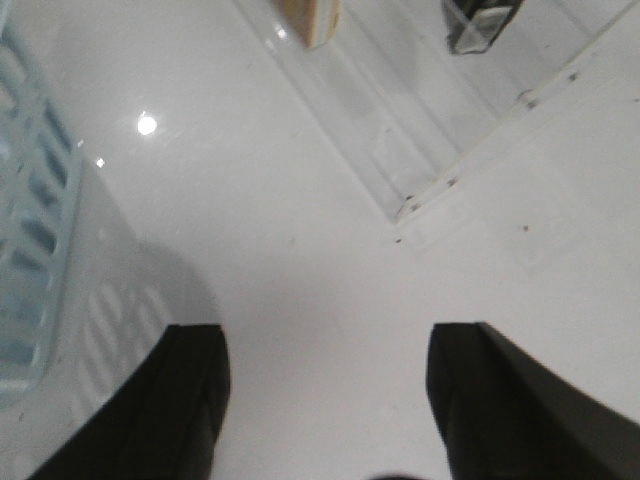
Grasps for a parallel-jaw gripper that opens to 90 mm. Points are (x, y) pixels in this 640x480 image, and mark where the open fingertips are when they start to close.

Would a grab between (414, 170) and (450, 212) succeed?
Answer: Yes

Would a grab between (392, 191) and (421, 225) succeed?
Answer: Yes

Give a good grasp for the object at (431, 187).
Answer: [[417, 176], [445, 207]]

